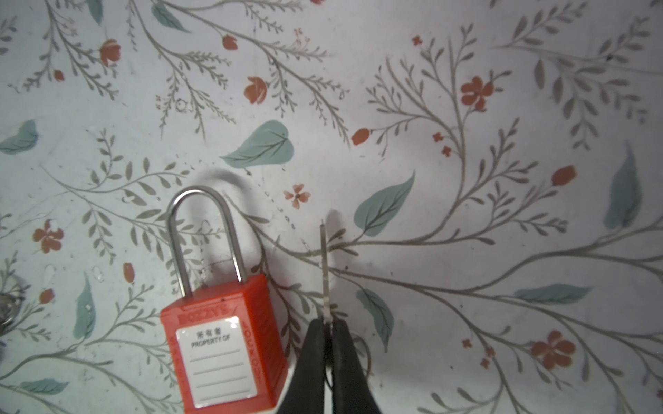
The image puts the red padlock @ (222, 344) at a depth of 0.091 m.
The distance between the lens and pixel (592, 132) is 0.094 m.
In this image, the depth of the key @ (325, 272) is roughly 0.103 m.
